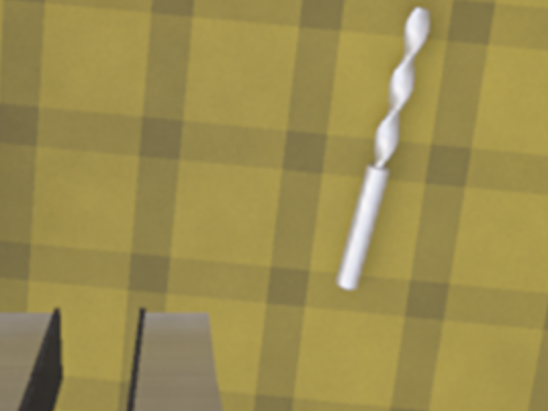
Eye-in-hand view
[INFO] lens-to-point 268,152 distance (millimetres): 165
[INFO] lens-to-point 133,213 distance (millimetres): 167
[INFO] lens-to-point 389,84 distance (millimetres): 163
